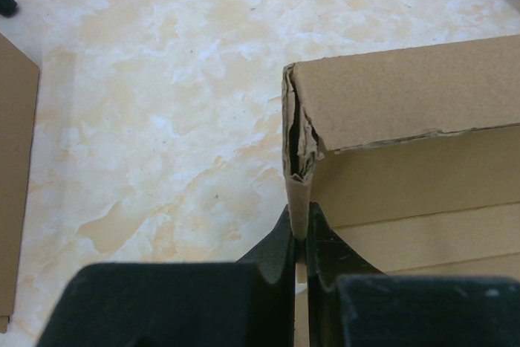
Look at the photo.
Need the left-right offset of the plain brown corrugated paper box seen at 10,72 wrt the fingertips.
left 7.9 inches
would 1.8 inches of forward travel leave the gripper short of the plain brown corrugated paper box seen at 10,72
yes
